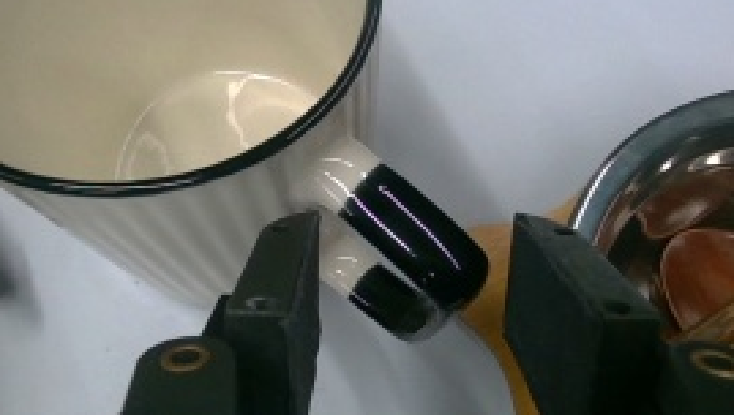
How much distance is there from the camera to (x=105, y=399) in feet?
0.564

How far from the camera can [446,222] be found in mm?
109

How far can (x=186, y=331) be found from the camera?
0.590ft

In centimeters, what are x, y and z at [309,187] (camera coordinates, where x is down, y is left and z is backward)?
(-0.4, 1.1, -11.1)

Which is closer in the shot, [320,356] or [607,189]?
[607,189]

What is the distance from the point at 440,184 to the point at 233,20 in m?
0.083

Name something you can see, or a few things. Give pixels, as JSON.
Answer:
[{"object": "cream mug", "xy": [148, 94]}]

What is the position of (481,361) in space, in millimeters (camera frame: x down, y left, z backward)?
(47, -35, -179)

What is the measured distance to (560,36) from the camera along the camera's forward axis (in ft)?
0.731

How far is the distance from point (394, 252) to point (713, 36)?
7.36 inches

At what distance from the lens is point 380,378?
0.177 m

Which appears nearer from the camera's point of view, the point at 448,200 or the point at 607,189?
the point at 607,189

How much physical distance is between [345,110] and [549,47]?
0.469ft

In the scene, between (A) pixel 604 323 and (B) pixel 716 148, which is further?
(B) pixel 716 148

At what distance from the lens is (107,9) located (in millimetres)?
155

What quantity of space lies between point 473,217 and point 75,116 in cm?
12.3

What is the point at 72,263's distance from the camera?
186mm

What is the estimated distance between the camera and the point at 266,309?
71mm
